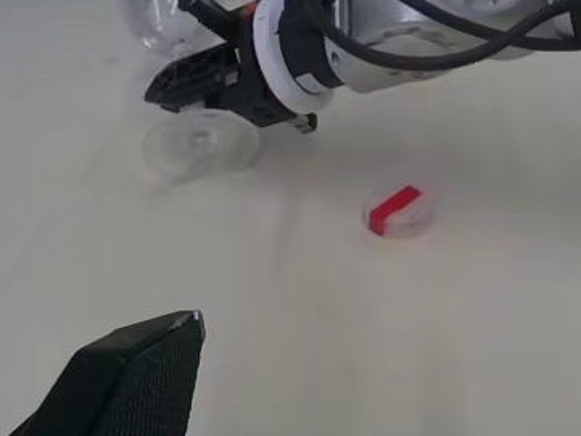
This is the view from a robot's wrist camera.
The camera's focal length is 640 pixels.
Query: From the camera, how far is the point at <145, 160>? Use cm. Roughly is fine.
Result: about 42 cm
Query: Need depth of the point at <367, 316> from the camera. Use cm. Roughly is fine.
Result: about 31 cm
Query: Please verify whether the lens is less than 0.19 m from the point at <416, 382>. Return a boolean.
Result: false
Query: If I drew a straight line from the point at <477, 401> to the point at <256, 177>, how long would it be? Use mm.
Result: about 195 mm
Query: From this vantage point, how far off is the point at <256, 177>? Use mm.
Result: about 394 mm
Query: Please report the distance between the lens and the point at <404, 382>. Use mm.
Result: about 273 mm
